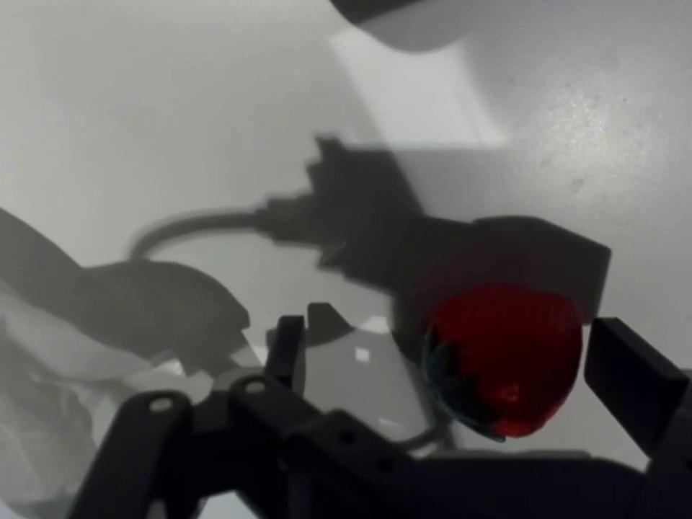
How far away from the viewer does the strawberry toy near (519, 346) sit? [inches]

5.7

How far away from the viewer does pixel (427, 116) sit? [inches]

6.2

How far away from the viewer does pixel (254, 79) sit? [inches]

6.1

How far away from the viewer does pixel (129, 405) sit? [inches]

4.2

